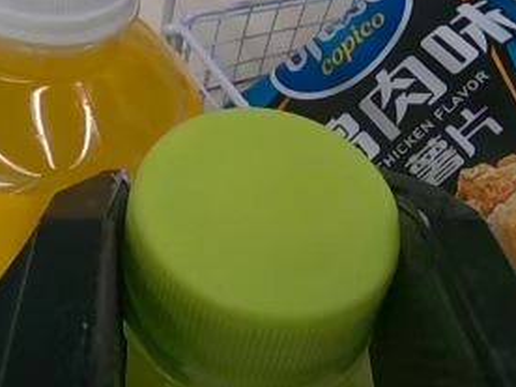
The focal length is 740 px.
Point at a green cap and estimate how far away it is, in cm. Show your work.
Pixel: (262, 223)
Endpoints: (126, 258), (395, 258)
Span in pixels = 395 − 126 = 269 px
Actual span ≈ 2.9 cm
Depth = focal length × actual span / span in pixels = 740 × 2.9 / 269 = 8.0 cm
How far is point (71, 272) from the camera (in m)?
0.07
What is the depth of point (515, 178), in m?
0.18
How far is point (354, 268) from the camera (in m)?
0.08
